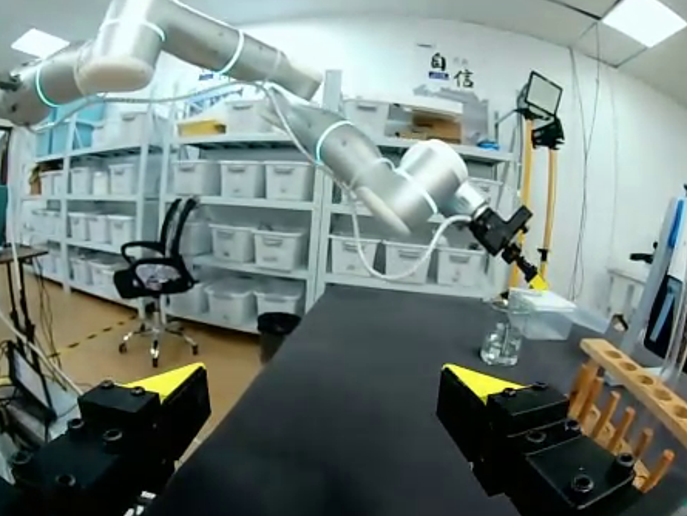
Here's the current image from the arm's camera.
the spot at pixel column 419, row 61 camera range	2.16 m
3D dist the spot at pixel column 419, row 61 to the spot at pixel column 179, row 317	2.73 m
camera range to the spot at pixel column 179, row 317	2.27 m
the spot at pixel column 223, row 476 distance to camera	0.19 m
range to the spot at pixel column 590, row 291	2.17 m
nearer to lens (the spot at pixel column 64, row 135 / the spot at pixel column 442, row 196)	the spot at pixel column 442, row 196
